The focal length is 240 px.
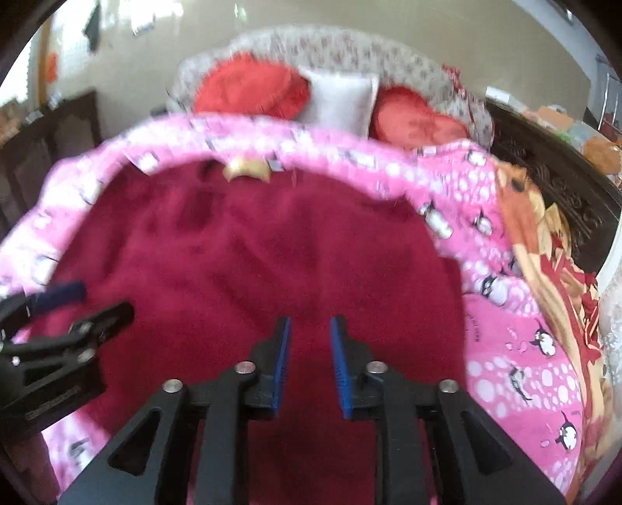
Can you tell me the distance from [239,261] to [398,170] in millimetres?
215

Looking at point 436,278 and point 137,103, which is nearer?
point 436,278

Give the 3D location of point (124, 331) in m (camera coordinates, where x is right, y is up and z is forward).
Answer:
(-0.143, -0.054, 0.136)

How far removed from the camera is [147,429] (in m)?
0.046

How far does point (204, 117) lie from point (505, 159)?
4.028 feet

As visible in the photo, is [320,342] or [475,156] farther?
[475,156]

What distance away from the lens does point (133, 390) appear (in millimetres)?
109

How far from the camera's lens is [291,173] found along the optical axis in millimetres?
220

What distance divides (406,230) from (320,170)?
112mm

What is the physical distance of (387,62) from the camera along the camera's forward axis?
60.3cm

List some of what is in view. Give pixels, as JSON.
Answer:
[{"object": "orange patterned blanket", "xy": [544, 241]}]

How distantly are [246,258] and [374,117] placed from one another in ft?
2.399

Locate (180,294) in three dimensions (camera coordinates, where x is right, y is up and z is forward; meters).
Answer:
(-0.099, -0.025, 0.160)

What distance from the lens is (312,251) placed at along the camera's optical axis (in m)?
0.182

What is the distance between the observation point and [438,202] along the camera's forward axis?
250mm

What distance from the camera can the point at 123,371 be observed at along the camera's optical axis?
0.380ft

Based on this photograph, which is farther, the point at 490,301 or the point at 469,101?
the point at 469,101

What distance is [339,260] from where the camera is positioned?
180 millimetres
